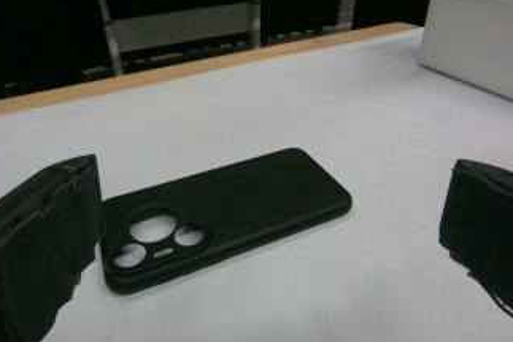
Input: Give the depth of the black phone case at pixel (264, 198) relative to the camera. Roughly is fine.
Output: 24 centimetres
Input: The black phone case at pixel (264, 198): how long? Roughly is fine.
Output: 16 centimetres
